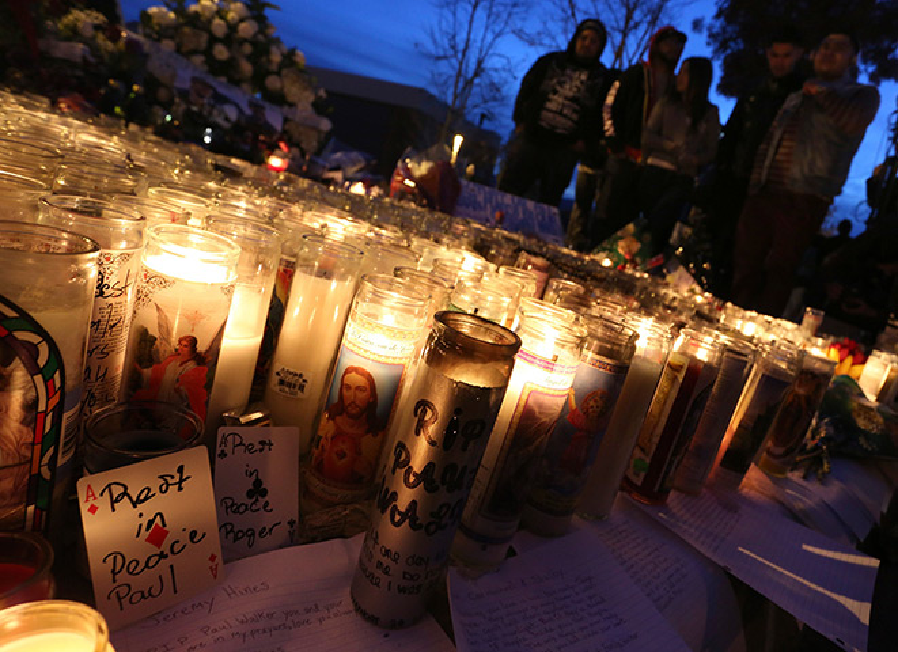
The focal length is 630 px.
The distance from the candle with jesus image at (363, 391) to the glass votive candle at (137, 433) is fourteen centimetres.
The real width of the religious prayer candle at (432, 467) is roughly five centimetres.
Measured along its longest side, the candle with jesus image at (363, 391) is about nineteen centimetres.
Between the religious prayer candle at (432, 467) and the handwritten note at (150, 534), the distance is fifteen centimetres.
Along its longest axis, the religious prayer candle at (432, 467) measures nineteen centimetres.
